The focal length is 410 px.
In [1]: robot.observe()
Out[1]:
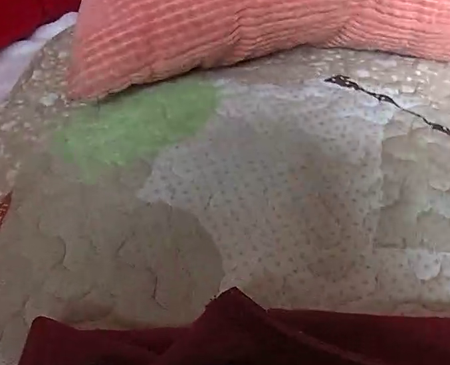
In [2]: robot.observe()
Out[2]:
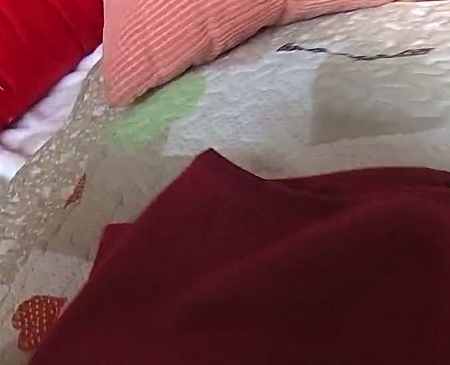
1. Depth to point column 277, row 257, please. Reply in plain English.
Roughly 160 mm from the viewpoint.
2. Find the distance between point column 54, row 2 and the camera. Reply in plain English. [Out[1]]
About 367 mm from the camera.
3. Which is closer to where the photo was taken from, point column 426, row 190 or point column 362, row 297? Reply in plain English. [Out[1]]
Point column 362, row 297, by the look of it.
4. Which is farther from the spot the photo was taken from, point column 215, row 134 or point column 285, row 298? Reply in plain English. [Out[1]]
Point column 215, row 134 is the more distant one.
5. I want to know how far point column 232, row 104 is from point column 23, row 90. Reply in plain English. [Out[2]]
It's about 290 mm.
